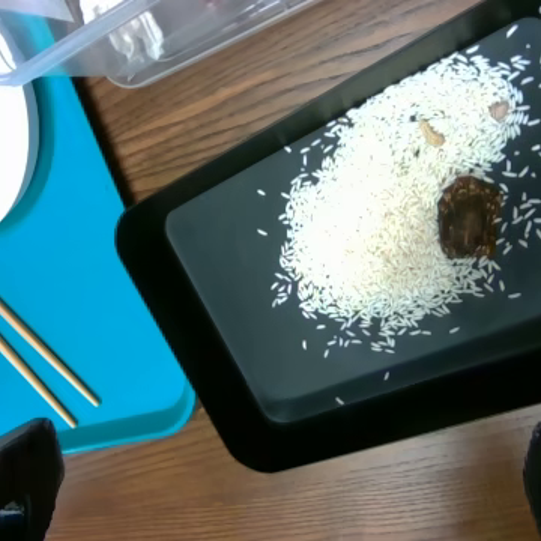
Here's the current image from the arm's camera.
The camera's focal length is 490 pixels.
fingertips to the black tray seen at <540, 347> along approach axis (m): 0.160
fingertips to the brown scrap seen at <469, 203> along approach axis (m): 0.176
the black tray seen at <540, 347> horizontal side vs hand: right
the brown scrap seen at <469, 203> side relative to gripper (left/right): right
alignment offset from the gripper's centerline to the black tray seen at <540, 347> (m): 0.140 right, then 0.084 down
